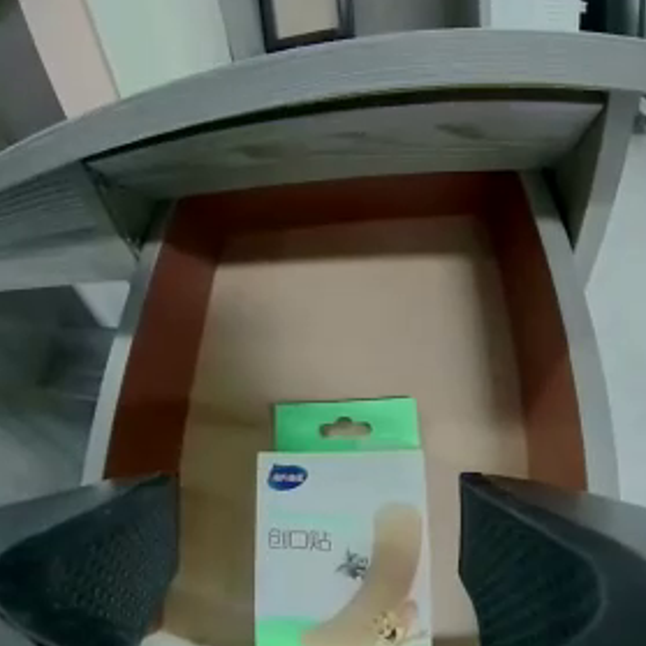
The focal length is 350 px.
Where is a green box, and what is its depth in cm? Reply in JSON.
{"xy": [302, 427], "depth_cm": 16.6}
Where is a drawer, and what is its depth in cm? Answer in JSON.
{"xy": [420, 285], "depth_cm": 18.8}
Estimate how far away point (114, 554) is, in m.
0.06
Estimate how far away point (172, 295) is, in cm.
17.9
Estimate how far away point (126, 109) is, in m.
0.08
